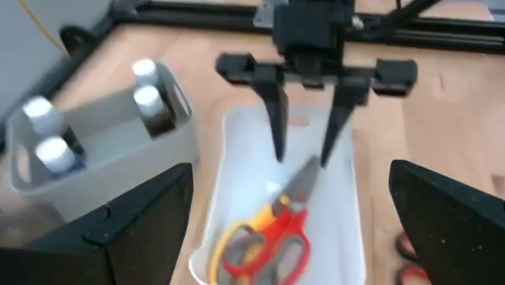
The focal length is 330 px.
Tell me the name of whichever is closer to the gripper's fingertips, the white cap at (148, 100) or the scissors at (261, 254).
scissors
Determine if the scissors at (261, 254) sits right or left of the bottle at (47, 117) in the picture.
right
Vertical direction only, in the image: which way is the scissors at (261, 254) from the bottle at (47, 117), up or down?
down
